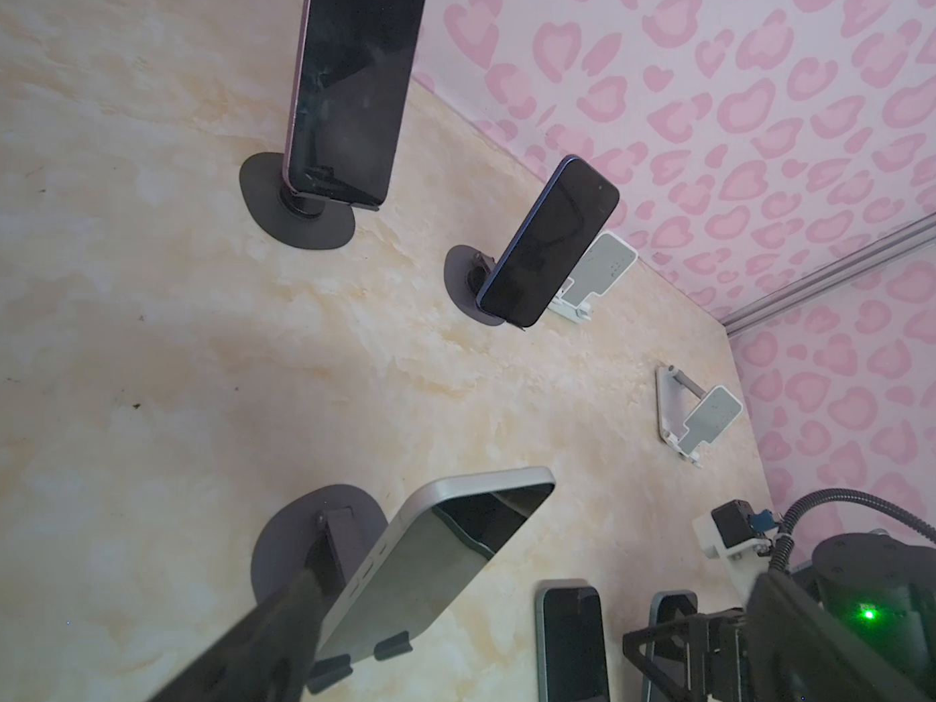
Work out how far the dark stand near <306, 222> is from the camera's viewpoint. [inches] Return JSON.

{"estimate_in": 13.9}

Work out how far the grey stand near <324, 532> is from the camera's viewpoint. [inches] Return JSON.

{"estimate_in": 10.8}

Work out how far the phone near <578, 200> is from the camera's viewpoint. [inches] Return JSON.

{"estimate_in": 15.0}

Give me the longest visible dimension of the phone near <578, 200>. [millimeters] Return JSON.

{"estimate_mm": 144}

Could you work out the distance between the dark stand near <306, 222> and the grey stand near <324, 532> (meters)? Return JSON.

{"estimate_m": 0.217}

